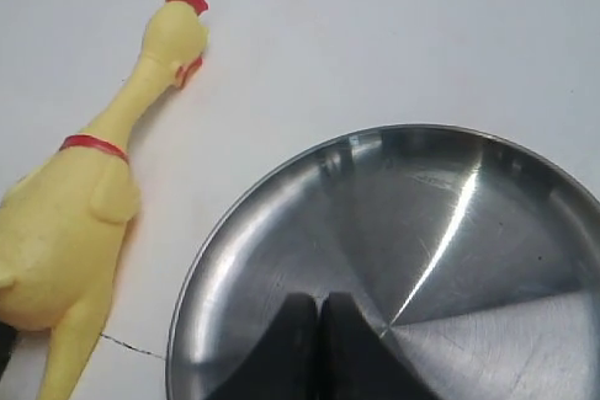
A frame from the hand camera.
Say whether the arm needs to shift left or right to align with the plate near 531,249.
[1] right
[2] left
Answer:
1
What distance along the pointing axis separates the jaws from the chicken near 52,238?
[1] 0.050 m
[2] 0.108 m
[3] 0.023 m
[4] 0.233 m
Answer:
4
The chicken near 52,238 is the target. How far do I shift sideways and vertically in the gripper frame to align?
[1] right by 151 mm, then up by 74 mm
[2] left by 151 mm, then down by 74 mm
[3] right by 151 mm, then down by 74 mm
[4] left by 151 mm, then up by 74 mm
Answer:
2
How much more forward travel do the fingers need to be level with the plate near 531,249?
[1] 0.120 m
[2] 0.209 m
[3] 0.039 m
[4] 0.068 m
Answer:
2
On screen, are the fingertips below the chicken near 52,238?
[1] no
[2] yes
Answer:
2
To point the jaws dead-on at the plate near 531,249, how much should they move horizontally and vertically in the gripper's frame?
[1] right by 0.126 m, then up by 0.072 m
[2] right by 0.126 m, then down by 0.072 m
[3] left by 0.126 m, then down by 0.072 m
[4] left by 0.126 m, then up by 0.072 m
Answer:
2
